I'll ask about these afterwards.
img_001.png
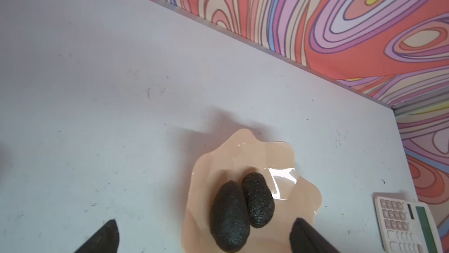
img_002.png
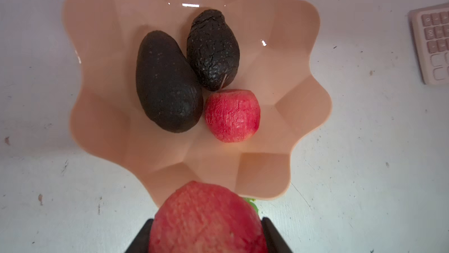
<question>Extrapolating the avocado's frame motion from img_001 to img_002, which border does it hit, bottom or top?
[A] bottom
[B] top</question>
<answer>B</answer>
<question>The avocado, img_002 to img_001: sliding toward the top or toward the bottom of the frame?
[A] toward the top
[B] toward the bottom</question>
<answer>B</answer>
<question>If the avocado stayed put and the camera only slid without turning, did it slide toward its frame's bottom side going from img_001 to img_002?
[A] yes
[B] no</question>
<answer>A</answer>
